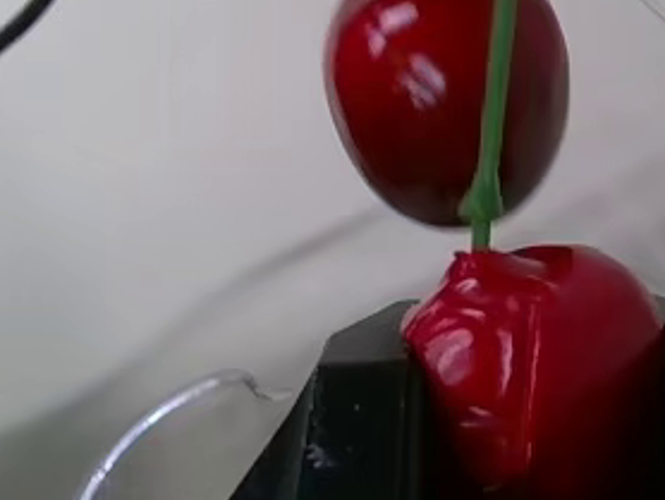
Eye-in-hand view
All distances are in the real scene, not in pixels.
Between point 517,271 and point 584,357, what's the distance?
1.0 centimeters.
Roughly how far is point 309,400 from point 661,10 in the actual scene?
32.6 centimeters.
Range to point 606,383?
7.7 centimeters.
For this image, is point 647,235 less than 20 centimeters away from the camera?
Nope.
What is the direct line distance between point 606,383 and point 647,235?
23.5 centimeters.
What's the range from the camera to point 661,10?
35.4 centimeters.
